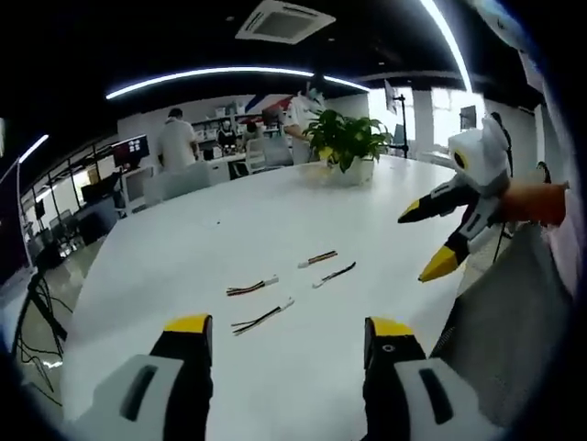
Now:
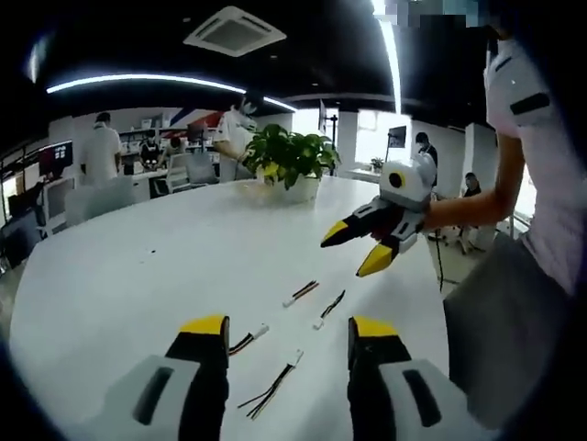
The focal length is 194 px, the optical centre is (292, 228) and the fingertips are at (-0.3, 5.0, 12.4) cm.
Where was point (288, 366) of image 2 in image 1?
[278, 308]
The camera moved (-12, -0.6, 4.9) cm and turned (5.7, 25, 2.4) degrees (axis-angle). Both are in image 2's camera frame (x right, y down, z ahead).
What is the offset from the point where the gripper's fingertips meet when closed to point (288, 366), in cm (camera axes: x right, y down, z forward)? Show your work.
Same point in image 1: (278, 308)
Lens distortion: noticeable, but triangulation still works here
Corrected for the turn = (278, 308) rotated by (-5.7, -25, -2.4) degrees = (185, 348)
Parallax in x = 185 - 288 = -103 px
Pixels from centre = 185 - 292 = -107 px
Depth = (focal length * move right - pixels from centre * move ahead) / parallax = (194 * (-12) - (-107) * 4.9) / (-103) = (-2328 - (-524.3)) / (-103) = -1803.7 / (-103) = 17.5 cm
Right of the camera: about -0.5 cm
Down from the camera: about 15.2 cm
From the fingertips = (right, down, depth) - fingertips = (-0.5, 15.2, 17.5) - (-0.3, 5.0, 12.4) = (-0.2, 10.2, 5.1) cm
Between the fingers? no
